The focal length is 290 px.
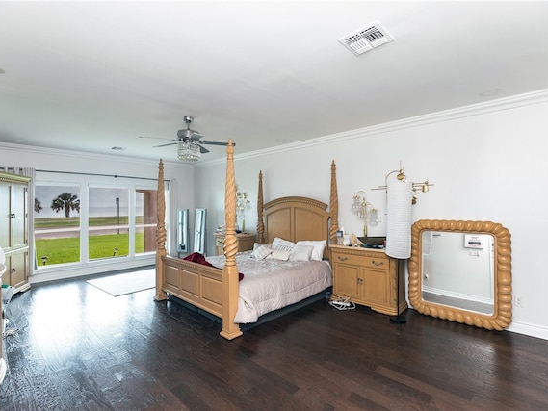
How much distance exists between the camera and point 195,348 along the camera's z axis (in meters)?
3.14

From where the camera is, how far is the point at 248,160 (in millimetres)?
6842

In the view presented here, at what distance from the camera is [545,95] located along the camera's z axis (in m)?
3.38

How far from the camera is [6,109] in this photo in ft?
11.8

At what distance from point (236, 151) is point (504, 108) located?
4.73m

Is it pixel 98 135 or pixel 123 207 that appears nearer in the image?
pixel 98 135

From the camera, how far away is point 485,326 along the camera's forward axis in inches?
144

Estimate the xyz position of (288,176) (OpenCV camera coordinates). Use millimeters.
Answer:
(297, -602, 6033)

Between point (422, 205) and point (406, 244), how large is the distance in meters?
0.73

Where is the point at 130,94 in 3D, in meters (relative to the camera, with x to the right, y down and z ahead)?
(-1.62, -1.25, 3.22)

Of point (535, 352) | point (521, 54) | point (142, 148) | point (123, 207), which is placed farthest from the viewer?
point (123, 207)

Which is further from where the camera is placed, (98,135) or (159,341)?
(98,135)

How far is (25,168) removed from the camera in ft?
18.6

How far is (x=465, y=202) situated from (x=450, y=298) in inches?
52.9

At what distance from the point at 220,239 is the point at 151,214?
2.61 m

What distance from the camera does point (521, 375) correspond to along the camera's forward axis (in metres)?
2.66

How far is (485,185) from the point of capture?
12.4 feet

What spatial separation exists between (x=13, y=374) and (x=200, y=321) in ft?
6.30

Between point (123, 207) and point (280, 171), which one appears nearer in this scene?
point (280, 171)

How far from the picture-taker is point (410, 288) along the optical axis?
4.28m

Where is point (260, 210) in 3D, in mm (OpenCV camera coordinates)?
(-297, 105, 6272)

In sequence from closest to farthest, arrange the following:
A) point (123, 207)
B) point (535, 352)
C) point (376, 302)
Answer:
point (535, 352) < point (376, 302) < point (123, 207)

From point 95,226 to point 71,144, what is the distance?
2.09 meters
